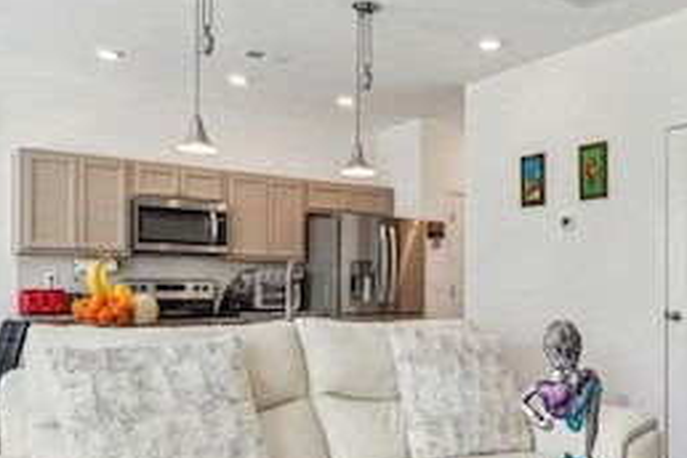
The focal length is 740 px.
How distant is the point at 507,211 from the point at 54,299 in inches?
128

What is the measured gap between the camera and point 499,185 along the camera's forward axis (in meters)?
5.34

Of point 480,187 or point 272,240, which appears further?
point 272,240

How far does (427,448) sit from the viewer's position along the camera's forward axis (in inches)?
98.0

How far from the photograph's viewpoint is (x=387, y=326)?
9.30ft

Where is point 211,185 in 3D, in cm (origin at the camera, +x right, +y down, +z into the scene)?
(-102, -33, 642)

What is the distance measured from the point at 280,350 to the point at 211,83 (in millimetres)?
3947

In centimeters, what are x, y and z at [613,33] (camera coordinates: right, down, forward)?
(169, -120, 452)

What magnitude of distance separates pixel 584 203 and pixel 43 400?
3483mm

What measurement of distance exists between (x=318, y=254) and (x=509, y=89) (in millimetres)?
2294

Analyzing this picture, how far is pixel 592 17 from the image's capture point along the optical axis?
168 inches

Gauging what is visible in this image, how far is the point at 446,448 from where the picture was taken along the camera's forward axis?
249 centimetres

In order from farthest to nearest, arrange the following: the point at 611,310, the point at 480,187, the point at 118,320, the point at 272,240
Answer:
the point at 272,240 → the point at 480,187 → the point at 611,310 → the point at 118,320

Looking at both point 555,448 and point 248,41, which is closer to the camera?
point 555,448

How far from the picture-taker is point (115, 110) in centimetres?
628

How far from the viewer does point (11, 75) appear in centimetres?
597

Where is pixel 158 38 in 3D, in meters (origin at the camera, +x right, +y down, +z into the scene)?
(-1.11, -1.17, 5.07)

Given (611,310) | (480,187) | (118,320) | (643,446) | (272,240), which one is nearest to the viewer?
(643,446)

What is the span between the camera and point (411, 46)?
4939mm

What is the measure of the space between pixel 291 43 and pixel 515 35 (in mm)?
1437

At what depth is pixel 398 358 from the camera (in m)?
2.69

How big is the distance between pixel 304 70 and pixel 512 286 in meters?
2.15

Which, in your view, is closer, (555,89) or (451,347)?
(451,347)
